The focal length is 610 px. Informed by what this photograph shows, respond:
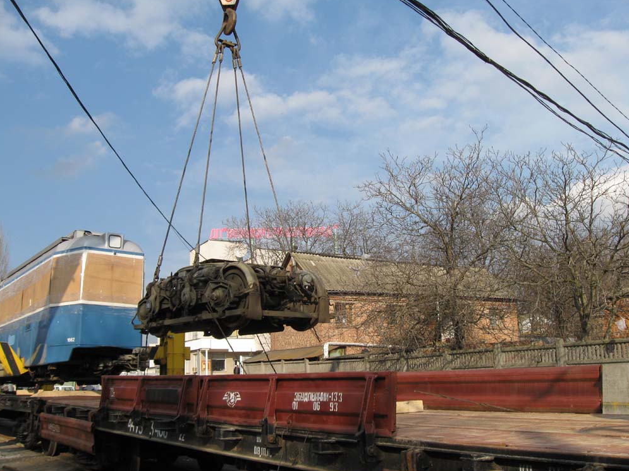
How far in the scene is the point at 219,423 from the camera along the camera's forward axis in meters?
6.16

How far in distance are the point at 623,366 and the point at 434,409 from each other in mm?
4910

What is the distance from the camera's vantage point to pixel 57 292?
1197 cm

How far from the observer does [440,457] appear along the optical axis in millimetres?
4003

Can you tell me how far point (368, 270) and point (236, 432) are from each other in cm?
1671

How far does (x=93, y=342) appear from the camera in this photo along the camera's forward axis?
1171cm

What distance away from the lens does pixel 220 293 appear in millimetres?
7002

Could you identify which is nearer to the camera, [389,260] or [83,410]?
[83,410]

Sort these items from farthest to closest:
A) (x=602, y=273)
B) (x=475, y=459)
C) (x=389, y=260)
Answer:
(x=389, y=260), (x=602, y=273), (x=475, y=459)

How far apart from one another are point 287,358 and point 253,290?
2403 centimetres

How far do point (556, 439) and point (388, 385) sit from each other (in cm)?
121

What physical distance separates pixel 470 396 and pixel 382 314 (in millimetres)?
13840

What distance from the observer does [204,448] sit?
6.32m

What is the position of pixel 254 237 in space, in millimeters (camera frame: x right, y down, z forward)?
(-5177, 196, 52343)

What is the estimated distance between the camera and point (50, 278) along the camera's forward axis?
12226mm

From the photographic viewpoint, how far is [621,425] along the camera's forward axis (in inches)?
201

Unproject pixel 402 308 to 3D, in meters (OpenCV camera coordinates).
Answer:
(2.98, 2.48, 20.55)

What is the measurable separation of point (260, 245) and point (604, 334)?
35.7m

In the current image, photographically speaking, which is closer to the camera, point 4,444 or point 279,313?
point 279,313

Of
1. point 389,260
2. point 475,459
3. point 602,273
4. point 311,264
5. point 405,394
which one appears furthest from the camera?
point 311,264

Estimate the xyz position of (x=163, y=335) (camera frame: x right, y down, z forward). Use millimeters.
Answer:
(-2072, 1375, 8332)

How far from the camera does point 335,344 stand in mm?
28385
